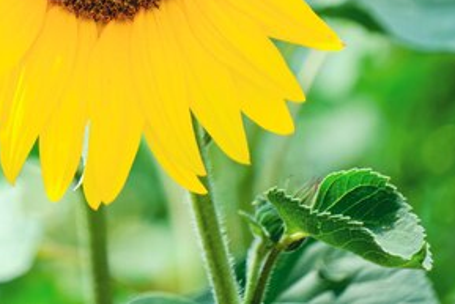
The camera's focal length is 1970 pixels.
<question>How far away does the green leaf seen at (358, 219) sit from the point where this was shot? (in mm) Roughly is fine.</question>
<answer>485 millimetres</answer>
